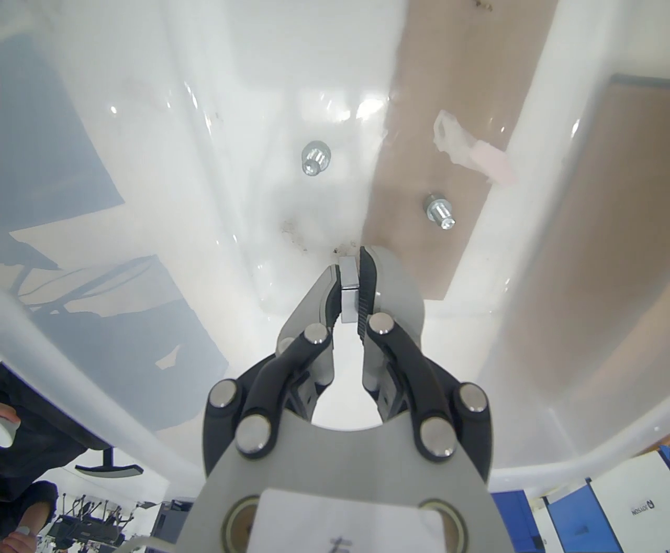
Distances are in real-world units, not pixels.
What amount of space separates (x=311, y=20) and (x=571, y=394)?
20.8 cm

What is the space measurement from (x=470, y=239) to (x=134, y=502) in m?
6.273

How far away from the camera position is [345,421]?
0.293 metres

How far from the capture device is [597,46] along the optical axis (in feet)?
0.295

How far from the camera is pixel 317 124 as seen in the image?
0.106 m

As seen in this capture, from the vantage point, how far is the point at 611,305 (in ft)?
0.363

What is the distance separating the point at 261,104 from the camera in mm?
101

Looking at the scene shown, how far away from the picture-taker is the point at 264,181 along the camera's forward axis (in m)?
0.120

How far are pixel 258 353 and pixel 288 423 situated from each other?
15.7 cm

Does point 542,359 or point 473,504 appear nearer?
point 473,504

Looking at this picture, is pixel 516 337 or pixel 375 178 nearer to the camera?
pixel 375 178

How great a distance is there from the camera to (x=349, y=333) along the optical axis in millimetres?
193

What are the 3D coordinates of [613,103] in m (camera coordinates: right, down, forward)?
(0.117, -0.071, 0.101)

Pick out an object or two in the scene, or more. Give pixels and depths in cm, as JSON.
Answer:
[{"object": "pale plastic clip", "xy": [471, 149], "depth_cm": 11.5}]

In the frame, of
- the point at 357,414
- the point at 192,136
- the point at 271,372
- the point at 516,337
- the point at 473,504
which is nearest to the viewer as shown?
the point at 473,504

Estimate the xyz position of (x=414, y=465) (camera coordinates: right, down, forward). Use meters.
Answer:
(0.015, 0.044, 0.054)

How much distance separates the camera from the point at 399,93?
0.101 m

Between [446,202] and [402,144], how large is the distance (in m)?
0.036
